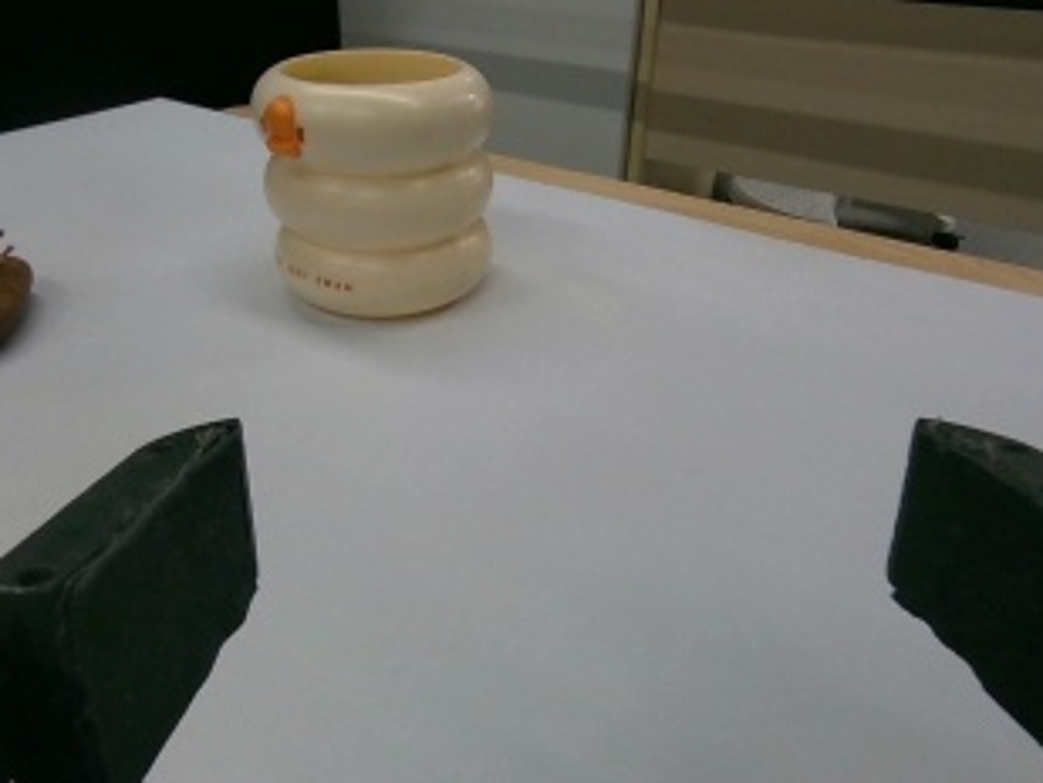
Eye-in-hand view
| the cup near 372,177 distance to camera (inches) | 11.6 |
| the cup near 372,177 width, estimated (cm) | 9.7 |
